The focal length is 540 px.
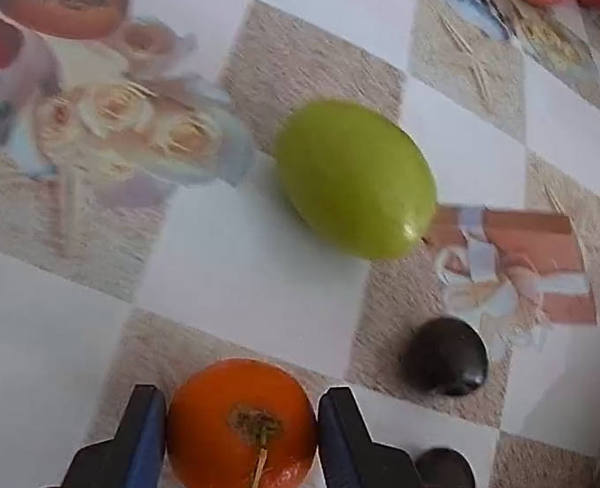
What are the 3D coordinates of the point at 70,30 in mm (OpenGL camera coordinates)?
(-74, 71, -157)

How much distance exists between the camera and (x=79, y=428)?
0.408 ft

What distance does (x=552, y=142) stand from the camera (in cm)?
23.6

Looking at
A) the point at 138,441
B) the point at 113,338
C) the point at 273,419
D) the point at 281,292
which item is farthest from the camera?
the point at 281,292

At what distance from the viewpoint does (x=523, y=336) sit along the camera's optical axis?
193mm

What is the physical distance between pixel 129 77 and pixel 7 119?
0.136 feet

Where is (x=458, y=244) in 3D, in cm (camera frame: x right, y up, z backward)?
(5.8, 0.0, -19.2)

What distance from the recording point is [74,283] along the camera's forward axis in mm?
135

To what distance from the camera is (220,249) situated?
0.155m

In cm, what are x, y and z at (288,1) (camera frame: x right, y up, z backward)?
(-0.3, 9.4, -19.5)

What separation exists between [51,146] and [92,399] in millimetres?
73

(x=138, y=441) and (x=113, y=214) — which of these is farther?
(x=113, y=214)

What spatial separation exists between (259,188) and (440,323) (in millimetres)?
70

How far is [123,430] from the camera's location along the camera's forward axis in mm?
93

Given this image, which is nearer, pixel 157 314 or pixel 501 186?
pixel 157 314

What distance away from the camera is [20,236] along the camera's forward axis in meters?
0.133

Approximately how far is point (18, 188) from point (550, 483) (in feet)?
0.699

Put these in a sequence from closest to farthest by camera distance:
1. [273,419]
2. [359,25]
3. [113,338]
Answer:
1. [273,419]
2. [113,338]
3. [359,25]

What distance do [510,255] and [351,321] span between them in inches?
3.10

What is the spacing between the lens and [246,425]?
0.109 m

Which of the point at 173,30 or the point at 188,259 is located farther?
the point at 173,30

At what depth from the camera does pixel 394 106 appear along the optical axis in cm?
19.9

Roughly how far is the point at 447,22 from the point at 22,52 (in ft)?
0.597
